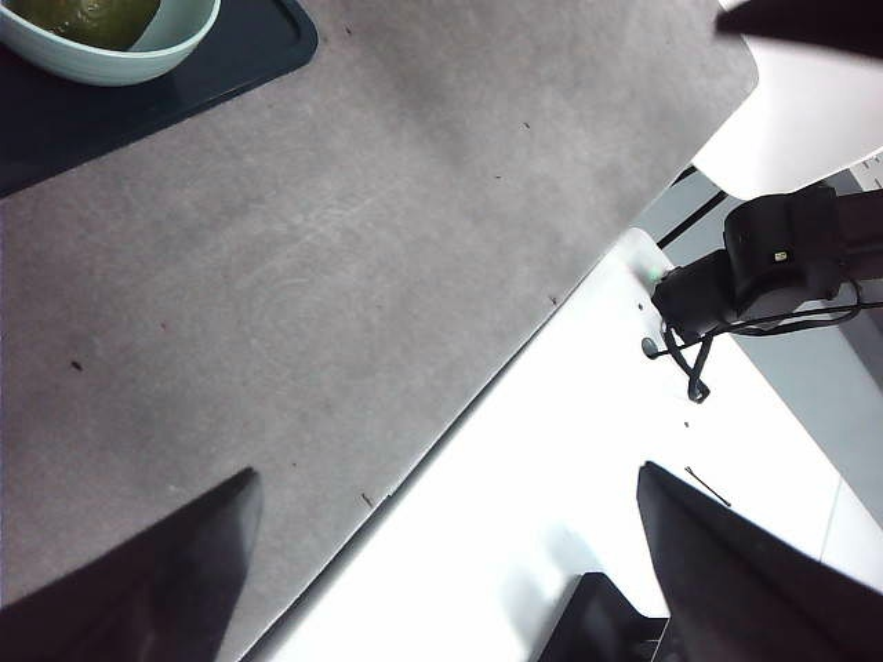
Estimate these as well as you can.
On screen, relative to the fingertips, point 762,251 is higher.
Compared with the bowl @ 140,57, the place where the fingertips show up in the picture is lower.
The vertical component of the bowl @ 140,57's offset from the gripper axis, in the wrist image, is 8.9 centimetres up.
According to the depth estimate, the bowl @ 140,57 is 30.0 centimetres from the camera.
